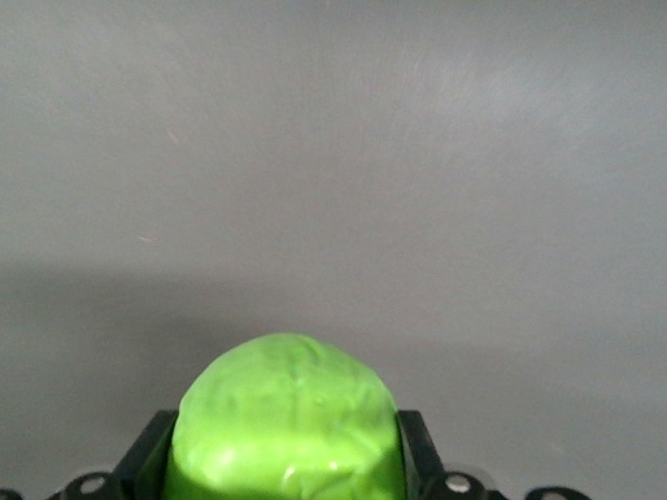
<question>I'd like the distance from the camera to the point at (358, 159). [cm]</question>
<answer>30 centimeters.</answer>
<question>How much distance separates the camera from the point at (212, 200) (cm)?</question>
<answer>30 centimeters.</answer>
<question>How much distance separates the camera from the point at (431, 431) (cm)?</question>
<answer>33 centimeters.</answer>
<question>How far from the camera would you say the point at (122, 395) is (cm)?</question>
<answer>32 centimeters.</answer>
<question>In this picture, how far from the camera is the point at (66, 135) (cm)?</question>
<answer>29 centimeters.</answer>
